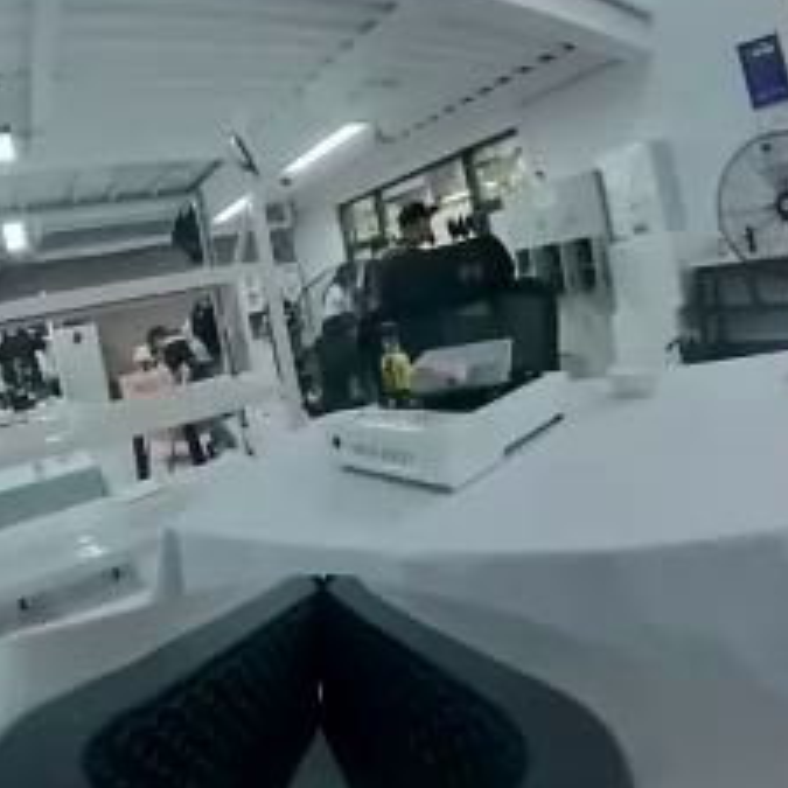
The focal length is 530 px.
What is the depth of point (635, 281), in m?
3.25
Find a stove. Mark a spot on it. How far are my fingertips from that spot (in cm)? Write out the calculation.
Where the fingertips would meet: pixel (296, 573), depth ≈ 10.7 cm
Stove: pixel (443, 436), depth ≈ 64.2 cm
Ahead = object depth − fingertip depth = 64.2 − 10.7 = 53.5 cm
Right of the fingertips ≈ 14.9 cm
Down from the fingertips ≈ 8.6 cm
Straight-line distance = √(ahead² + right² + down²) = √(53.5² + 14.9² + 8.6²) = 56.2 cm
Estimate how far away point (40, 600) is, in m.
2.29
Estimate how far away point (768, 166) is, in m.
2.64
